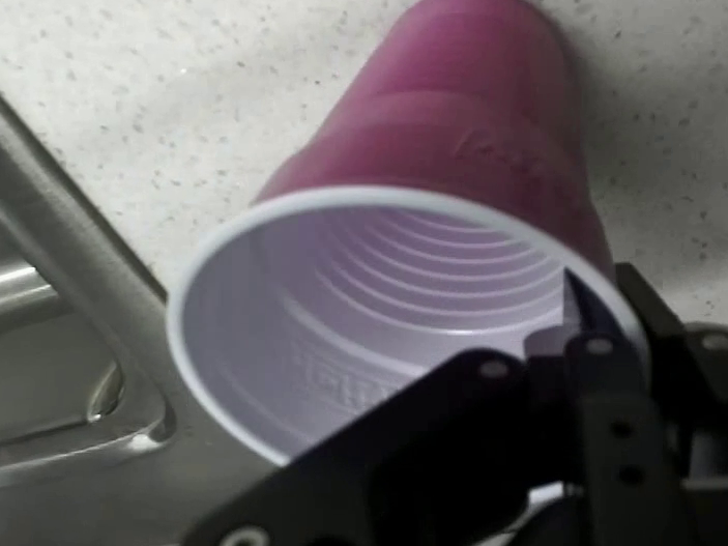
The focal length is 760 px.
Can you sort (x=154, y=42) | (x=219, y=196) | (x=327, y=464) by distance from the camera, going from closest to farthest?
(x=327, y=464) → (x=154, y=42) → (x=219, y=196)

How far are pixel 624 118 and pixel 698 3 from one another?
0.04 metres

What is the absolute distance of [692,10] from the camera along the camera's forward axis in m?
0.20

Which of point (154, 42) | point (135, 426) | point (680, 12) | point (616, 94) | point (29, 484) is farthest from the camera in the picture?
point (29, 484)

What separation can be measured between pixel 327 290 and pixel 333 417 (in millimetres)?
31

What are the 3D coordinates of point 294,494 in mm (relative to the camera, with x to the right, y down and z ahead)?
(-8, 27, 96)

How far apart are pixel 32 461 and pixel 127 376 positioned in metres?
0.09

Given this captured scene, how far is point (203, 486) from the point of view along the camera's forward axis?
41.5cm

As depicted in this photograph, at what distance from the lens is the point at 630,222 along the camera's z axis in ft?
0.84

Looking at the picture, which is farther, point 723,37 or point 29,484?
point 29,484

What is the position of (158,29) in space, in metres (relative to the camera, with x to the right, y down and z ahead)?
(-0.063, -0.077, 0.245)

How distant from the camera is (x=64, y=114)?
27.4 centimetres

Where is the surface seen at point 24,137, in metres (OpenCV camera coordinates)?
(-0.119, -0.049, 0.285)

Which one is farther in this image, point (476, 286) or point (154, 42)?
point (154, 42)

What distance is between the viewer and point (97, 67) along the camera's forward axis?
0.26 metres

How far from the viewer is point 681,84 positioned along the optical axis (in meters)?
0.22

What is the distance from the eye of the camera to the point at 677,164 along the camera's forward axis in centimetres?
23.5

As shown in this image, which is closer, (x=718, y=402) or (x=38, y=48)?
(x=718, y=402)

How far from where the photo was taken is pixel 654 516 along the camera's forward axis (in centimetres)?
7.8

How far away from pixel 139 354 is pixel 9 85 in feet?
0.43

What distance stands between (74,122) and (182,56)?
5.3 centimetres

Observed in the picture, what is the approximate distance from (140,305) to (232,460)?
0.342 feet

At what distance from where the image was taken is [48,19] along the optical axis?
251 mm
